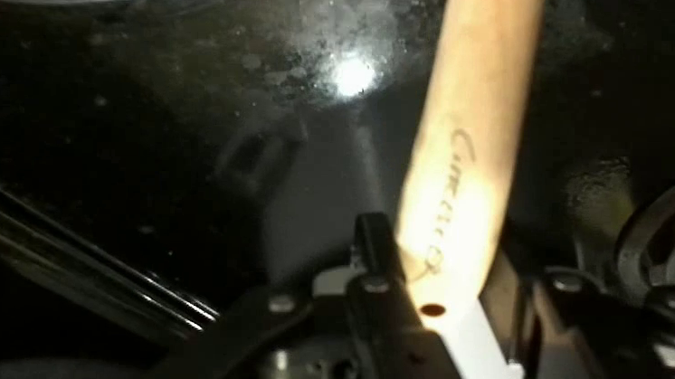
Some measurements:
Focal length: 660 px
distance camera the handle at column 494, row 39 14.7 centimeters
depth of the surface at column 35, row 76 25.3 centimeters
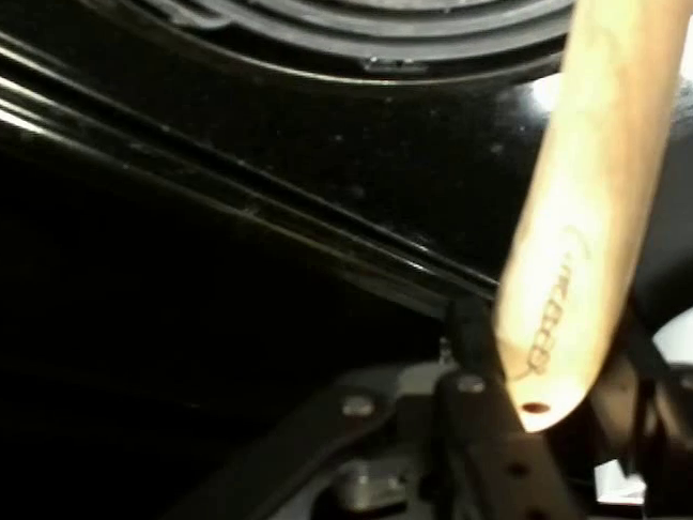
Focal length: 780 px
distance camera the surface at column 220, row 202 32.5 centimeters
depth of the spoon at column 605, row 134 13.3 centimeters
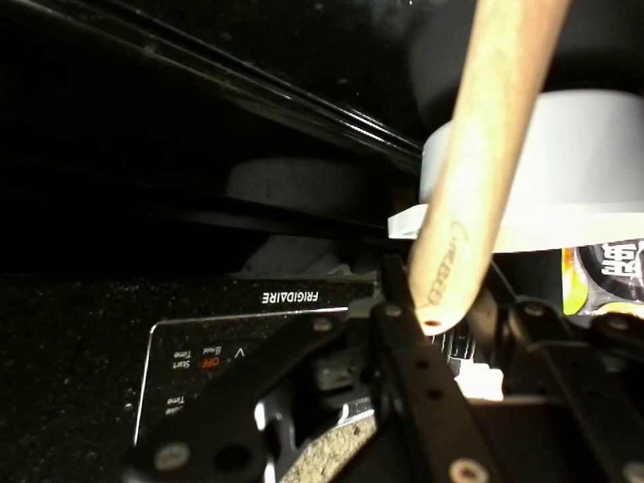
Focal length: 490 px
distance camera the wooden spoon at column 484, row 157 13.4 centimeters
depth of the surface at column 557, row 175 36.9 centimeters
